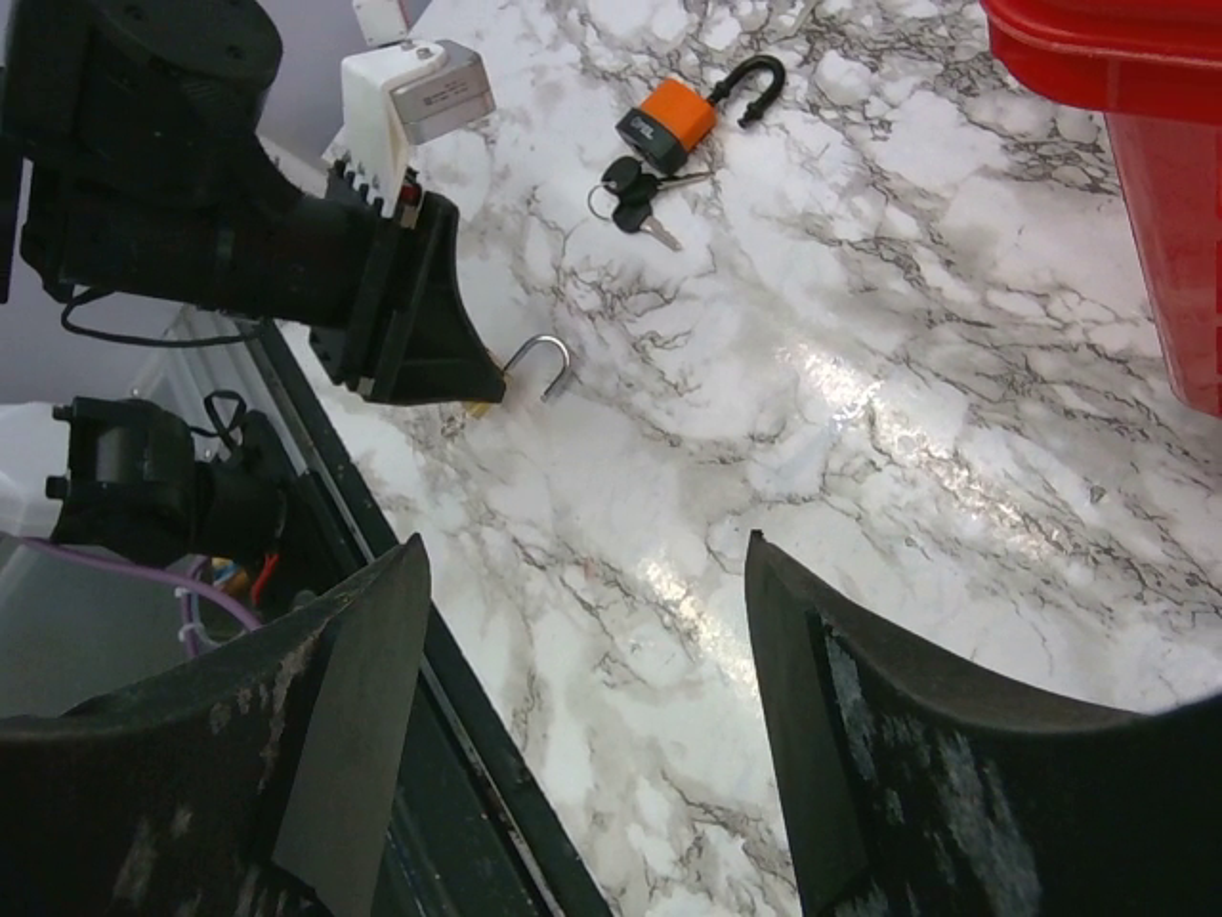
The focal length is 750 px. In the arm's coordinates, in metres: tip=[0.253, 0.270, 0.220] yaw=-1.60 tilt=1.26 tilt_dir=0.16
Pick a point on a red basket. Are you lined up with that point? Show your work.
Red basket: at (1138, 62)
Spot straight below the gripper: (851, 647)
Gap right in the picture: about 0.101 m
Gap up in the picture: about 0.047 m
Picture right, in the arm's axes = (cos(yaw), sin(yaw)) = (cos(-1.60), sin(-1.60)) = (-0.029, -1.000)
Picture up, in the arm's axes = (-sin(yaw), cos(yaw)) = (1.000, -0.029)
Move = gap right * picture right + gap up * picture up = 0.101 * (-0.029, -1.000) + 0.047 * (1.000, -0.029) = (0.044, -0.102) m
Target = tip + move = (0.253, 0.270) + (0.044, -0.102) = (0.297, 0.168) m
Distance to move = sqrt(0.044^2 + (-0.102)^2) = 0.111 m
Lined up (within 0.02 m)? 0.111 >= 0.02, so no
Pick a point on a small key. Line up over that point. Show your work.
Small key: at (634, 218)
Spot straight below the gripper: (851, 647)
Gap right in the picture: about -0.093 m
Gap up in the picture: about 0.244 m
Picture right, in the arm's axes = (cos(yaw), sin(yaw)) = (cos(-1.60), sin(-1.60)) = (-0.029, -1.000)
Picture up, in the arm's axes = (-sin(yaw), cos(yaw)) = (1.000, -0.029)
Move = gap right * picture right + gap up * picture up = -0.093 * (-0.029, -1.000) + 0.244 * (1.000, -0.029) = (0.247, 0.086) m
Target = tip + move = (0.253, 0.270) + (0.247, 0.086) = (0.500, 0.356) m
Distance to move = sqrt(0.247^2 + 0.086^2) = 0.262 m
Already lined up (within 0.02 m)? 0.262 >= 0.02, so no
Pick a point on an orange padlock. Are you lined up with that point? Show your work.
Orange padlock: at (663, 128)
Spot straight below the gripper: (851, 647)
Gap right in the picture: about -0.063 m
Gap up in the picture: about 0.279 m
Picture right, in the arm's axes = (cos(yaw), sin(yaw)) = (cos(-1.60), sin(-1.60)) = (-0.029, -1.000)
Picture up, in the arm's axes = (-sin(yaw), cos(yaw)) = (1.000, -0.029)
Move = gap right * picture right + gap up * picture up = -0.063 * (-0.029, -1.000) + 0.279 * (1.000, -0.029) = (0.281, 0.055) m
Target = tip + move = (0.253, 0.270) + (0.281, 0.055) = (0.534, 0.325) m
Distance to move = sqrt(0.281^2 + 0.055^2) = 0.286 m
Lined up (within 0.02 m)? 0.286 >= 0.02, so no
